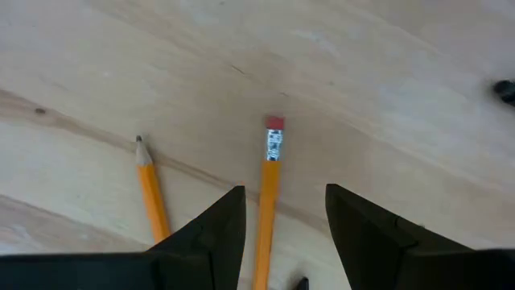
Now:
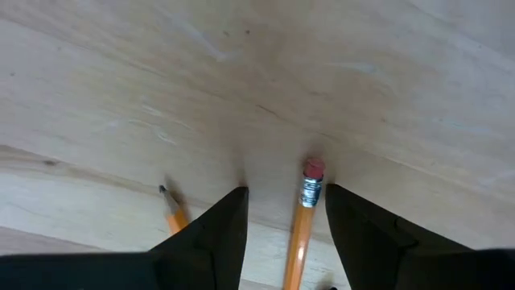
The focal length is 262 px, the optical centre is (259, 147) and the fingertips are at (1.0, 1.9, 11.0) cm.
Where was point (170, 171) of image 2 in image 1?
[147, 122]
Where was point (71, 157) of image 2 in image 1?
[62, 106]
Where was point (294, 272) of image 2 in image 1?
[262, 255]
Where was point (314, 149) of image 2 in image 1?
[274, 106]
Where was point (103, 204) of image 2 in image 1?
[78, 156]
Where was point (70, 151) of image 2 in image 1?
[63, 99]
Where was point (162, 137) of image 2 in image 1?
[145, 89]
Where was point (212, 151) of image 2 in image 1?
[186, 106]
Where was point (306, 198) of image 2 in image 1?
[269, 153]
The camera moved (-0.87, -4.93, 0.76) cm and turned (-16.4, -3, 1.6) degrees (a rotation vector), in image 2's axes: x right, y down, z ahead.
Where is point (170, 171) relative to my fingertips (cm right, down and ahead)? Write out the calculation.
In image 1: (147, 122)
Lens distortion: small
Corrected for the turn = (147, 122) rotated by (16.4, 3, -1.6) degrees = (154, 47)
Parallax in y = 47 - 171 = -124 px
Pixels from centre = 47 - 147 = -100 px
Depth = (focal length * move down - pixels from centre * move ahead) / parallax = (262 * (-4.93) - (-100) * 0.76) / (-124) = (-1291.66 - (-76)) / (-124) = -1215.66 / (-124) = 9.8 cm
Right of the camera = (x - centre x) * depth / focal length = (170 - 259) * 9.8 / 262 = -3.3 cm
Down from the camera = (y - centre y) * depth / focal length = (171 - 147) * 9.8 / 262 = 0.9 cm
From the fingertips = (right, down, depth) - fingertips = (-3.3, 0.9, 9.8) - (1.0, 1.9, 11.0) = (-4.3, -1.0, -1.2) cm
Would the fingertips close on that exact spot? maybe
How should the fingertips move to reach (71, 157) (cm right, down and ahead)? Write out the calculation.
In image 1: (62, 106)
Lens distortion: small
Corrected for the turn = (62, 106) rotated by (16.4, 3, -1.6) degrees = (65, 32)
Parallax in y = 32 - 157 = -125 px
Pixels from centre = 32 - 147 = -115 px
Depth = (focal length * move down - pixels from centre * move ahead) / parallax = (262 * (-4.93) - (-115) * 0.76) / (-125) = (-1291.66 - (-87.4)) / (-125) = -1204.26 / (-125) = 9.6 cm
Right of the camera = (x - centre x) * depth / focal length = (71 - 259) * 9.6 / 262 = -6.9 cm
Down from the camera = (y - centre y) * depth / focal length = (157 - 147) * 9.6 / 262 = 0.4 cm
From the fingertips = (right, down, depth) - fingertips = (-6.9, 0.4, 9.6) - (1.0, 1.9, 11.0) = (-7.9, -1.5, -1.4) cm
Would the fingertips close on that exact spot? no
